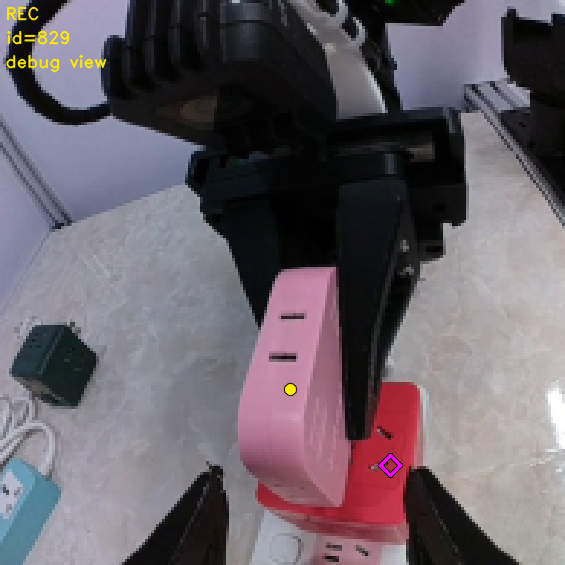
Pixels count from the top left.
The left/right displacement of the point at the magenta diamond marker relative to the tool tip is 2.9 cm right.
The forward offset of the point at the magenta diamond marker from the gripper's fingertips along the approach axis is 3.5 cm.
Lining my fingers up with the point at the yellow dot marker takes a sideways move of 0.5 cm left.
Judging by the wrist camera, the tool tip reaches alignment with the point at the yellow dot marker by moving up.
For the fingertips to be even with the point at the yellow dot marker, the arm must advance 1.0 cm.
